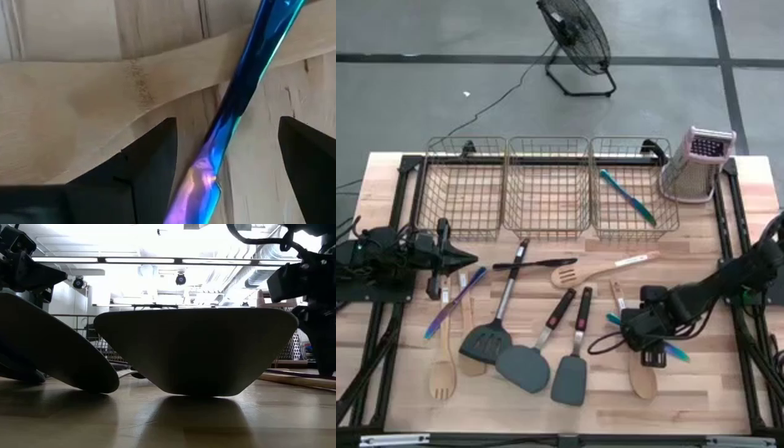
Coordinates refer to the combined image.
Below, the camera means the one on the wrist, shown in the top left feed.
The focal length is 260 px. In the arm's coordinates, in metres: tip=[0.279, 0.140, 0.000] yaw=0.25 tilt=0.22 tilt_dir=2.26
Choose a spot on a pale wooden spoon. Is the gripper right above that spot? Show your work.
Pale wooden spoon: at (48, 114)
Where the gripper would land: (232, 117)
Gap right in the image ≈ -0.093 m
Gap up in the image ≈ -0.003 m
Image right, in the arm's axes = (cos(yaw), sin(yaw)) = (cos(0.25), sin(0.25)) = (0.969, 0.247)
Image up, in the arm's axes = (-sin(yaw), cos(yaw)) = (-0.247, 0.969)
Move = gap right × image right + gap up × image up = -0.093 × (0.969, 0.247) + (-0.003) × (-0.247, 0.969) = (-0.089, -0.026) m
Target = tip + move = (0.279, 0.140) + (-0.089, -0.026) = (0.190, 0.114) m
Distance to move = √((-0.089)² + (-0.026)²) = 0.093 m
Lined up (within 0.02 m)? 0.093 ≥ 0.02, so no
